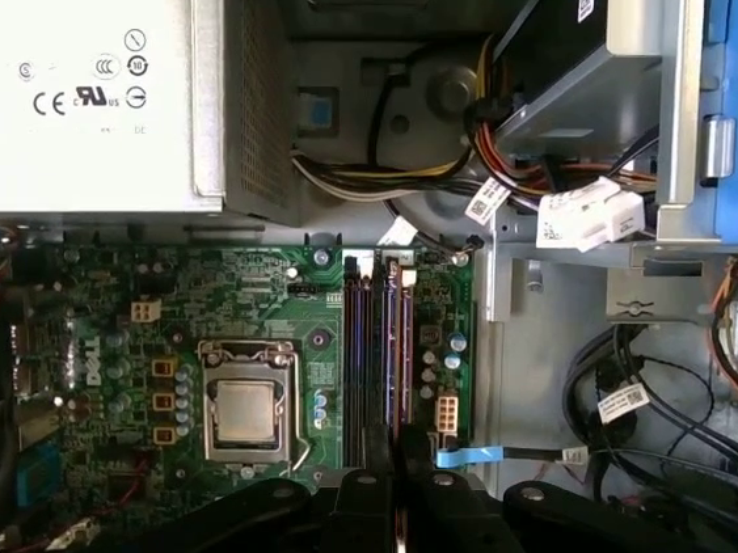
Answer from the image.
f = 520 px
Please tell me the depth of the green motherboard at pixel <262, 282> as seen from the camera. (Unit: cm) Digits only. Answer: 27.1
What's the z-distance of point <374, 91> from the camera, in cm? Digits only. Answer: 27.6
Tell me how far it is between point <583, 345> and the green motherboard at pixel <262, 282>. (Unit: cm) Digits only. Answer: 18.1
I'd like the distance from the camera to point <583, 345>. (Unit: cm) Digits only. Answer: 29.3
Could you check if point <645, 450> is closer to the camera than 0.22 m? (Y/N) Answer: N
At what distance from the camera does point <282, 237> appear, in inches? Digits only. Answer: 10.9
